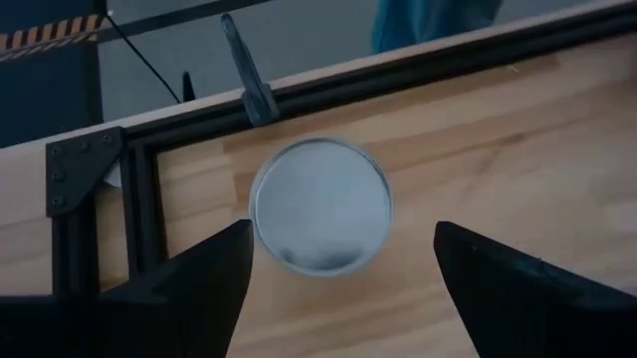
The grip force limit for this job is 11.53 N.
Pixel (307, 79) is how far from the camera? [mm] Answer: 274mm
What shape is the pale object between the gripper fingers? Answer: Round, like a disc.
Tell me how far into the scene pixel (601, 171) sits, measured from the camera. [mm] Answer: 251mm
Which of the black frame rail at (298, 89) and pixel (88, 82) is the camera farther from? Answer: pixel (88, 82)
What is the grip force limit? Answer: 11.53 N
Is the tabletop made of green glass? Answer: No, it looks like wood.
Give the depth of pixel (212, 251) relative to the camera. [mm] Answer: 78mm
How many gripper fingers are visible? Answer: There are two gripper fingers visible.
